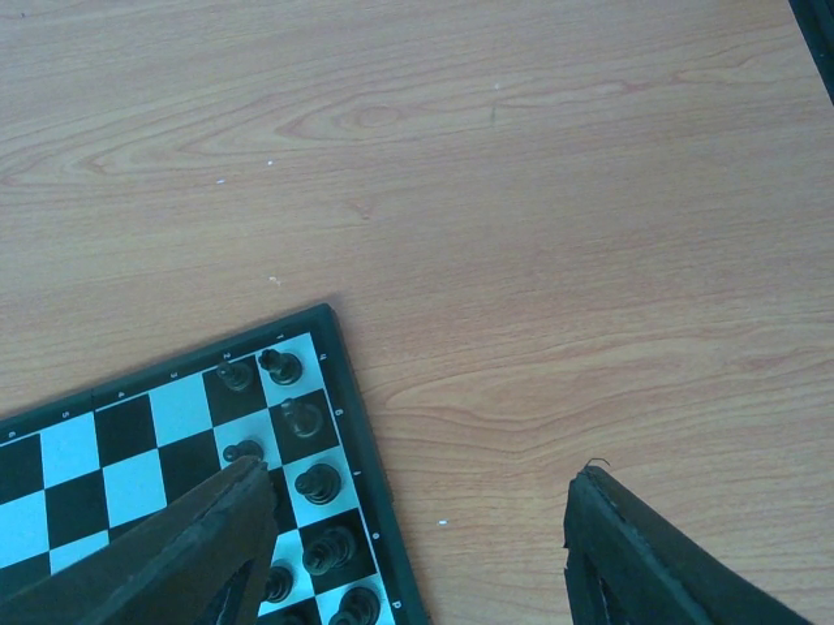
<question>does the board at (94, 461) fall within 50 centimetres of gripper tips
(Y/N)</question>
<answer>Y</answer>
<question>Does the small black pawn at (282, 365) appear on the right-hand side relative to the gripper? (Y/N)</question>
<answer>N</answer>
<question>Suppose you drive the end effector forward by 8 centimetres. Would you still come up short of the small black pawn at (282, 365)? (Y/N)</question>
<answer>Y</answer>
